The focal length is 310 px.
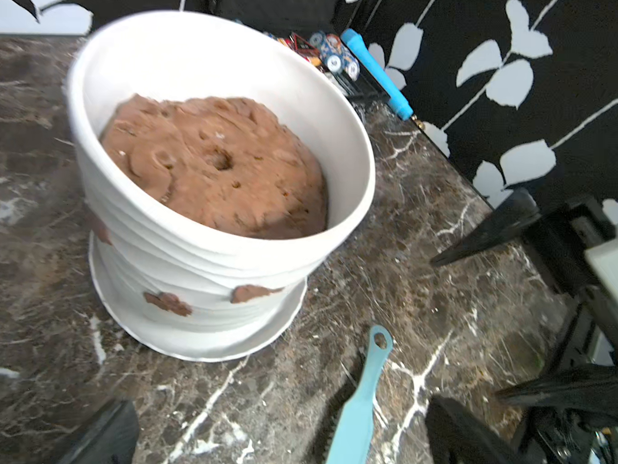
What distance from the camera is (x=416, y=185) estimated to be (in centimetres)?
57.7

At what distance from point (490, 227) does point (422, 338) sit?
21.1cm

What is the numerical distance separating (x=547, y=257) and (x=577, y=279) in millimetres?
22

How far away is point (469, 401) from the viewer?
37.6cm

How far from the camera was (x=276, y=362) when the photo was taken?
0.970ft

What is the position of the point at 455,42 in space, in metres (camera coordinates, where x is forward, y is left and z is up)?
(0.681, -0.303, 0.373)

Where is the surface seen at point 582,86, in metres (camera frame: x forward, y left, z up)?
(0.578, -0.468, 0.234)

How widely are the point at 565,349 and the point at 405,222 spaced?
0.897ft

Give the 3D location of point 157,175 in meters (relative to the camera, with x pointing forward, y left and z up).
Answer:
(0.198, 0.102, 0.035)

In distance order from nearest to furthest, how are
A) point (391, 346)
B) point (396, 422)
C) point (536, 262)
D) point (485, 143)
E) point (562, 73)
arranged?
point (536, 262) < point (396, 422) < point (391, 346) < point (562, 73) < point (485, 143)

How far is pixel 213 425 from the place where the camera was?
24.5 cm

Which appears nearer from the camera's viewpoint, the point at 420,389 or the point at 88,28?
the point at 420,389

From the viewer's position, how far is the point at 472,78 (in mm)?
679

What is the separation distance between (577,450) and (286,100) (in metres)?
0.515

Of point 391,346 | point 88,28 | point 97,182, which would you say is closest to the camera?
point 97,182

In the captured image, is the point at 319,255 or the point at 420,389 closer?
the point at 319,255

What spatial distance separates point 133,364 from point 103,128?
0.175 m

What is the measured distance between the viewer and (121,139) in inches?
7.84

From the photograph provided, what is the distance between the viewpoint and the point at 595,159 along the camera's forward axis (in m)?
0.594

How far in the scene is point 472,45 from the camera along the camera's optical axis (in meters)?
0.665

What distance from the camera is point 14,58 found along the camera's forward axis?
340 millimetres

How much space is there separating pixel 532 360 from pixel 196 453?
0.466 m

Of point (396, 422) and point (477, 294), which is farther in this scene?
point (477, 294)
